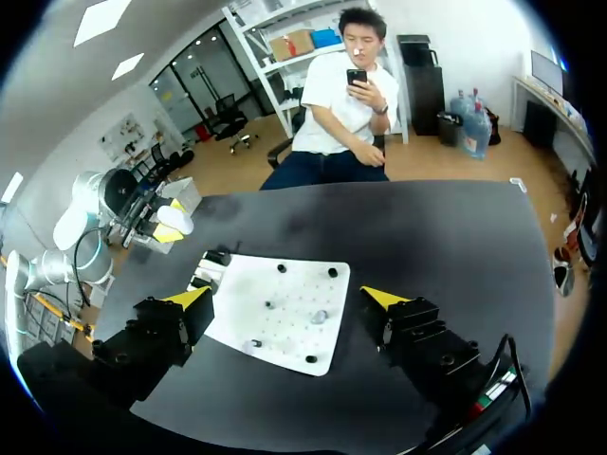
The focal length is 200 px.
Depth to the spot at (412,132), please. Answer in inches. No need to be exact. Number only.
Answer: 66
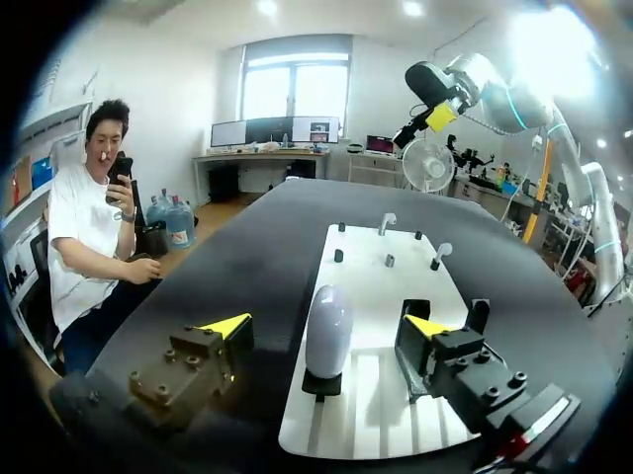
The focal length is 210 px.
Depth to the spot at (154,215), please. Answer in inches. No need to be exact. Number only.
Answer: 57
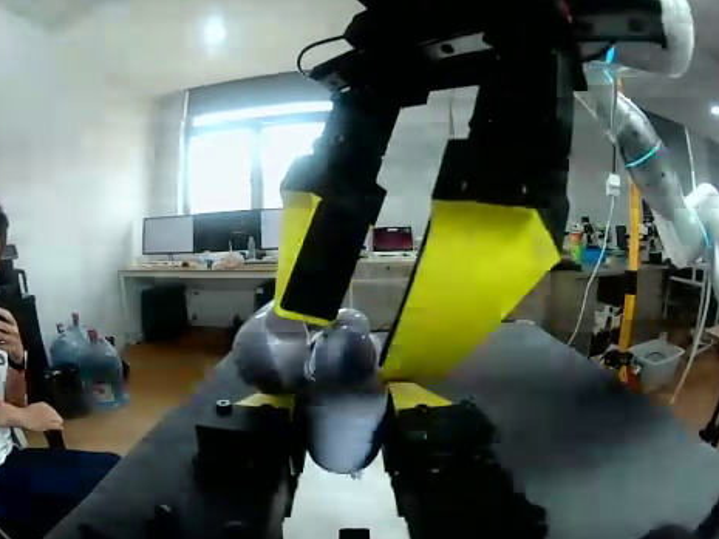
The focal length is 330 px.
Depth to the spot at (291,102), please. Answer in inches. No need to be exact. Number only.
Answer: 110
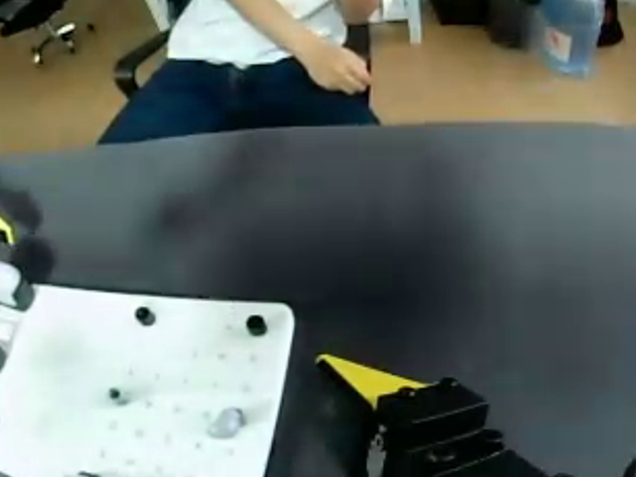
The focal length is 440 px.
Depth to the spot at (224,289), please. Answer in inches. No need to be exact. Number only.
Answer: 12
